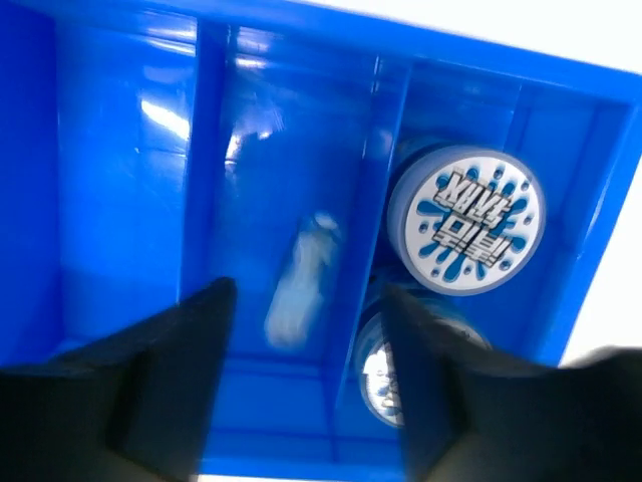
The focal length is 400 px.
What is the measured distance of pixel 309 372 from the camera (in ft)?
0.821

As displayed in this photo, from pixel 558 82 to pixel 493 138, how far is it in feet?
0.268

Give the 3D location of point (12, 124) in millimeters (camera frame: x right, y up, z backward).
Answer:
(-133, 52, -168)

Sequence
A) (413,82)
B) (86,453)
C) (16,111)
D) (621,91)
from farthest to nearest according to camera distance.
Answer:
(413,82) > (16,111) > (621,91) > (86,453)

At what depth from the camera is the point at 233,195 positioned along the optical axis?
0.221m

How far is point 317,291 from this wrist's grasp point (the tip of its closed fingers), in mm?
84

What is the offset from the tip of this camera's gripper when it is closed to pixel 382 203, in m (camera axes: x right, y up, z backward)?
(0.033, 0.035, -0.024)

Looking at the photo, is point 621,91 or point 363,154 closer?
point 621,91

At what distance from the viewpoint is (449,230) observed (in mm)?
161

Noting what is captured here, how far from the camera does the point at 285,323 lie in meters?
0.245

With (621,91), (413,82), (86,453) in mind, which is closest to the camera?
(86,453)

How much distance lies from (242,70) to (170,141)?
0.174ft

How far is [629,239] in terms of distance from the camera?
25.2cm

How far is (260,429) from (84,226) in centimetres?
14.7

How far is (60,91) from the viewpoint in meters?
0.196

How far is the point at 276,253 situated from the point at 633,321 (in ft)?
0.825

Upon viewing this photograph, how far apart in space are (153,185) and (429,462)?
0.628ft

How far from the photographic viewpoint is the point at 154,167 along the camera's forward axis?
213mm

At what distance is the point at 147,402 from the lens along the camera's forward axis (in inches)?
3.21

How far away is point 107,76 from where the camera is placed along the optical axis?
0.647ft

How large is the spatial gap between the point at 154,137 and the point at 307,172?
8.3cm

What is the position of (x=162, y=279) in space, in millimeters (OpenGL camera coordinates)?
(-94, -21, -233)

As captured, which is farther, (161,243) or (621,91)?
(161,243)

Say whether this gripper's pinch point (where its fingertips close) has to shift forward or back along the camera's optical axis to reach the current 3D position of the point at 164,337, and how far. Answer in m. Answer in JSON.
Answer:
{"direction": "back", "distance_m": 0.060}

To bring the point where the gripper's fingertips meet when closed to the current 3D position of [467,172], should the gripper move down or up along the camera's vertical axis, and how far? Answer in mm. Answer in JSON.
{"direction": "up", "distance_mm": 45}

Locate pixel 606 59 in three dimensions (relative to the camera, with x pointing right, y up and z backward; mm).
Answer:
(159, 103, -217)

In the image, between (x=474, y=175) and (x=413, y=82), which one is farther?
(x=413, y=82)
